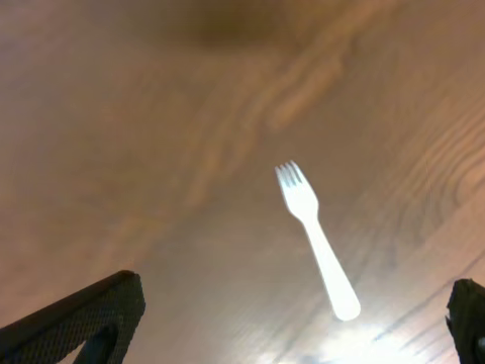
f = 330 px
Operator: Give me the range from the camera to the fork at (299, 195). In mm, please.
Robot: 311 millimetres
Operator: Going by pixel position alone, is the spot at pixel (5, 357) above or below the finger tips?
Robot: below
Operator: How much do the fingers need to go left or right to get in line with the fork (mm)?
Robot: right 5 millimetres
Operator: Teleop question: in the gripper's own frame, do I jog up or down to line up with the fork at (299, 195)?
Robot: down
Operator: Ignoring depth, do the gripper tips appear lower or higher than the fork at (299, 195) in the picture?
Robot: lower
